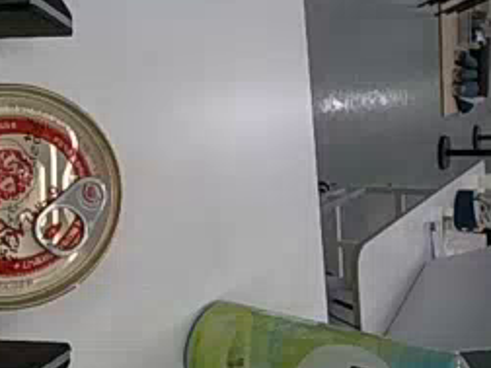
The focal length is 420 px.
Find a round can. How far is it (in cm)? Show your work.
Location: (20, 170)
Opposite edges: (20, 86), (20, 306)
Size in pixels = 306 - 86 = 220 px
Actual size: about 7.6 cm
Distance from the camera = focal length * actual size / size in pixels = 420 * 7.6 / 220 = 14.5 cm
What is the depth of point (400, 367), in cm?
18.6
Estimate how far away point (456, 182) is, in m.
1.29
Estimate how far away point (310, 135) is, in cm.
36.4
